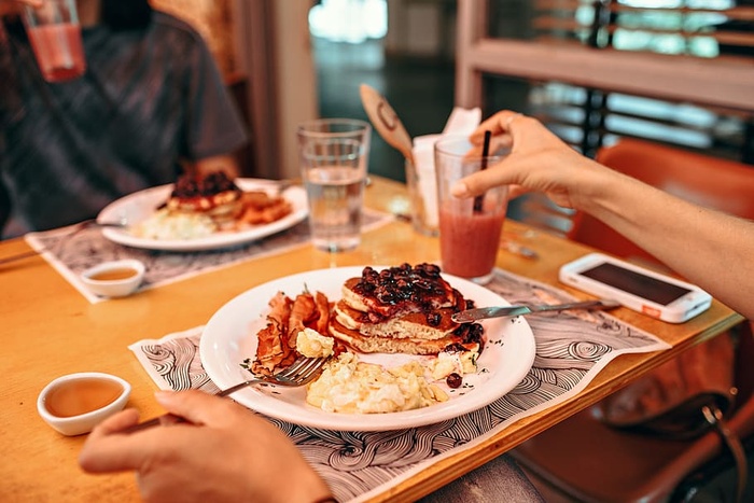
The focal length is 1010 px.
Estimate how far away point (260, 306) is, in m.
0.832
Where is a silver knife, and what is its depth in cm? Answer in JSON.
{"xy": [529, 310], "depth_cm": 80.9}
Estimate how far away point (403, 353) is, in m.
0.785
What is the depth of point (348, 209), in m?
0.994
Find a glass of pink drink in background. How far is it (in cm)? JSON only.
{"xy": [468, 214], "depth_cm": 89.8}
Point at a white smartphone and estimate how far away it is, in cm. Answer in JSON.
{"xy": [636, 288], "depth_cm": 87.8}
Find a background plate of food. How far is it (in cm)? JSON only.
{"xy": [293, 401], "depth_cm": 71.7}
